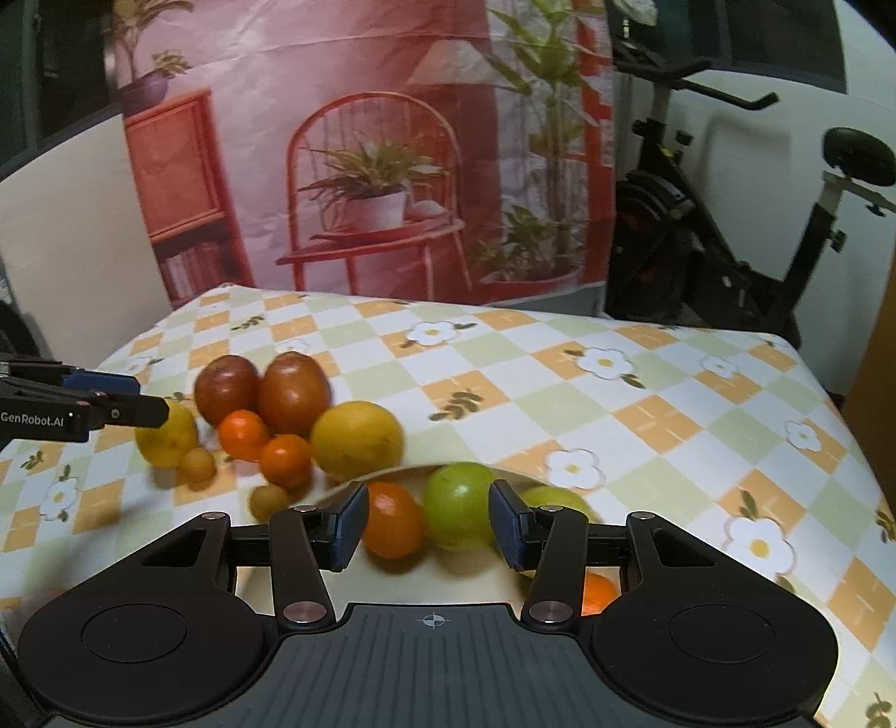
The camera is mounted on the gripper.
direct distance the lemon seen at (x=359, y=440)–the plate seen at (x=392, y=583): 0.085m.
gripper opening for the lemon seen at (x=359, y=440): 0.059m.
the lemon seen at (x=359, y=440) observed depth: 0.243m.
